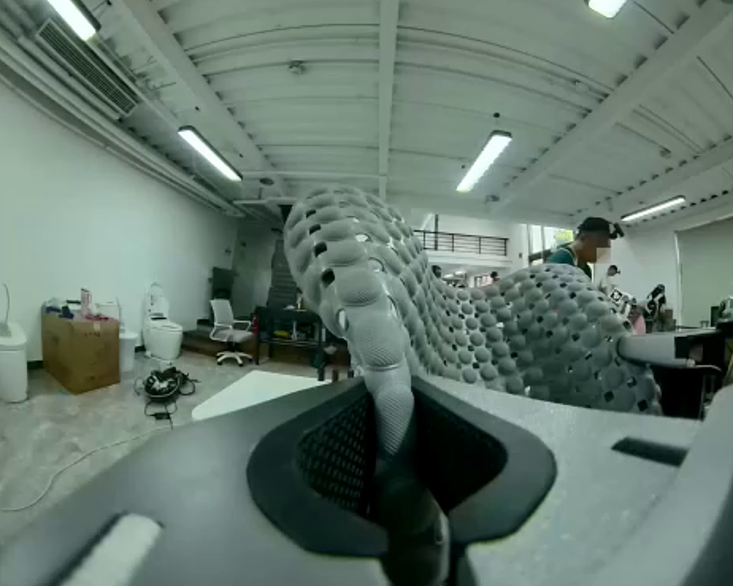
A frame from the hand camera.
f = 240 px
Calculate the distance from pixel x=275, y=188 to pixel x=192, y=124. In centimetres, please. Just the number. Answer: 167.0
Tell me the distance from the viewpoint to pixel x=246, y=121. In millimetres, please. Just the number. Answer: 2139
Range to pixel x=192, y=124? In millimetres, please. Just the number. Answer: 2113
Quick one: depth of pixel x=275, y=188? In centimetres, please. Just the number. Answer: 367.9
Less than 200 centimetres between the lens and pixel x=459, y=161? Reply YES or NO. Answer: NO
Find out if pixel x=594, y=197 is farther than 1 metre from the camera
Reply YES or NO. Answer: YES
